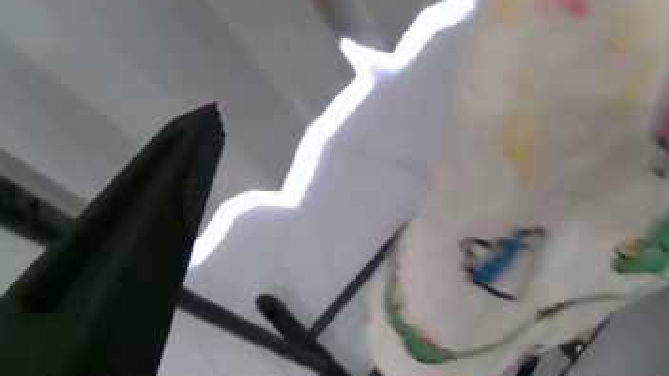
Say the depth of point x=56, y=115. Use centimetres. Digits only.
97.6
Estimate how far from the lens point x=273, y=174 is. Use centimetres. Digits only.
124.3
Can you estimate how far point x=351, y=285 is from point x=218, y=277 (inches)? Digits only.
10.5
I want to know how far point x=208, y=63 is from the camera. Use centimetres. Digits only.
108.5
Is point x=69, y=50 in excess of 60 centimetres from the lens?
Yes.
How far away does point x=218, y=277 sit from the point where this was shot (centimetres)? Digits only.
121.7
